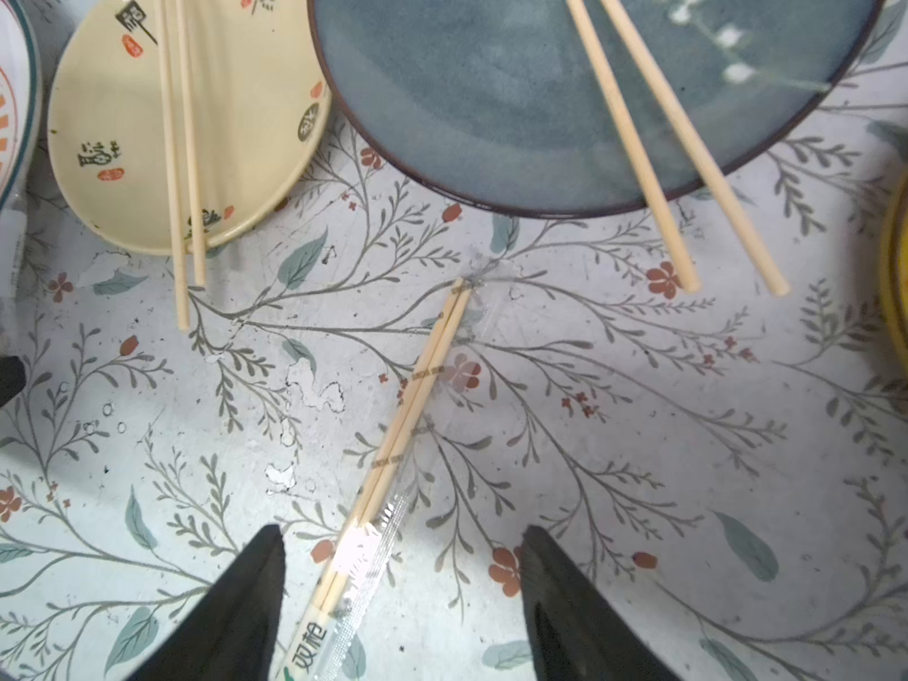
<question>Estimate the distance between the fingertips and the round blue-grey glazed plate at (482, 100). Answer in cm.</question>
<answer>16.5 cm</answer>
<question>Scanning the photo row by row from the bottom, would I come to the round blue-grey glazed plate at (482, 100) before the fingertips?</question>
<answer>no</answer>
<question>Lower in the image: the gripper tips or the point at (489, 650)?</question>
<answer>the point at (489, 650)</answer>
